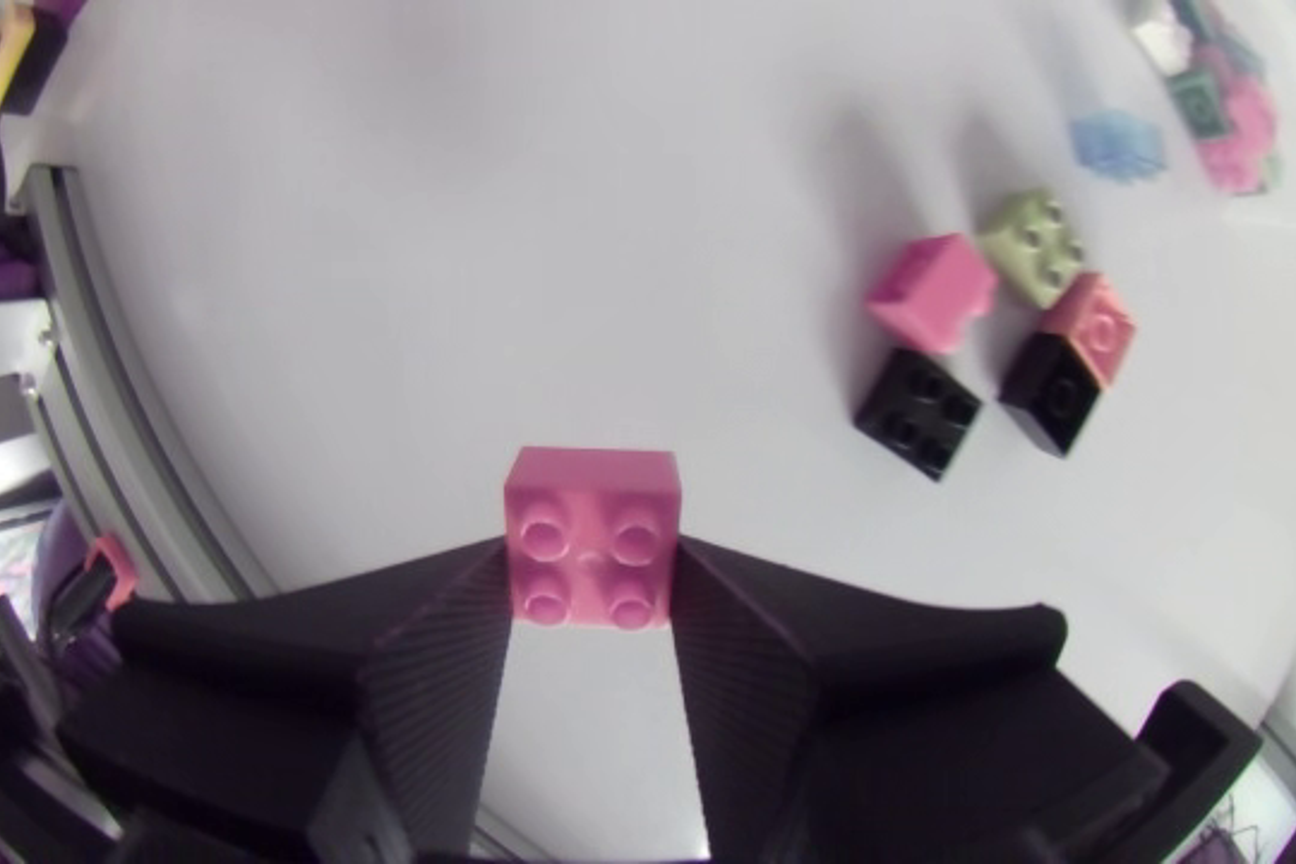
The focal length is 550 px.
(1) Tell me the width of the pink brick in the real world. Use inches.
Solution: 1.2 inches
